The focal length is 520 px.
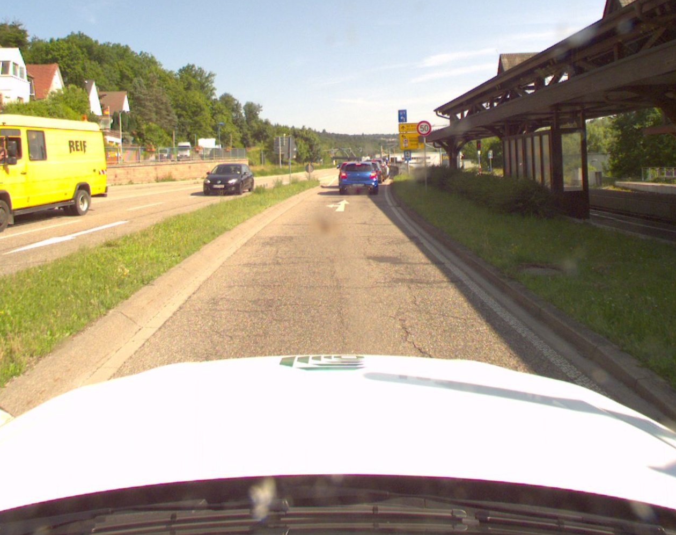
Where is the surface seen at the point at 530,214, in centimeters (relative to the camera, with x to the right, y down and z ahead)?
(436, -123, 1202)

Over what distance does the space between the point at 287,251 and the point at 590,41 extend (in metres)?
11.7

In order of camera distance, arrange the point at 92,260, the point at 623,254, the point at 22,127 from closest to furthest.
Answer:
1. the point at 92,260
2. the point at 623,254
3. the point at 22,127

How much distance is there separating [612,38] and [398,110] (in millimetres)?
23705

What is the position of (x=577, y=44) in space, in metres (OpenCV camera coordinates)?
(6.18, -5.64, 12.83)

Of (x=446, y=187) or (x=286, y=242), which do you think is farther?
(x=446, y=187)

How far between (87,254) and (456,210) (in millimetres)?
8905

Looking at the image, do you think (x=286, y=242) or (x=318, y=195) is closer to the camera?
(x=286, y=242)

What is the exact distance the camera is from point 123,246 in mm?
7439

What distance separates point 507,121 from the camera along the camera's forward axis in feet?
55.2

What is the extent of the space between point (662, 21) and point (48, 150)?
14.5 meters

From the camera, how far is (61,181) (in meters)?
13.6

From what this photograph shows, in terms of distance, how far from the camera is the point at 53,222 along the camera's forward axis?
12663 millimetres

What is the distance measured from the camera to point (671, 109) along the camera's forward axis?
10027 mm

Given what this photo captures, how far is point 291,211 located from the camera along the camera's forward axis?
49.3 feet

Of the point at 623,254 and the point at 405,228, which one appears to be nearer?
the point at 623,254

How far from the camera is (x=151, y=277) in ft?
19.5

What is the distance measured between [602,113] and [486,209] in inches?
225

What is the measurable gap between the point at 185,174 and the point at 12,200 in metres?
27.8

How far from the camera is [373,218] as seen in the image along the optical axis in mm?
13399

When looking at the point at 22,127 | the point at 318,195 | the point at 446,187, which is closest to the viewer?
the point at 22,127

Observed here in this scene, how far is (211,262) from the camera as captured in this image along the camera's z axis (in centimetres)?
765

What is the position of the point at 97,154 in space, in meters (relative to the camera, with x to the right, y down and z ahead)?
(-7.49, -3.41, 15.50)
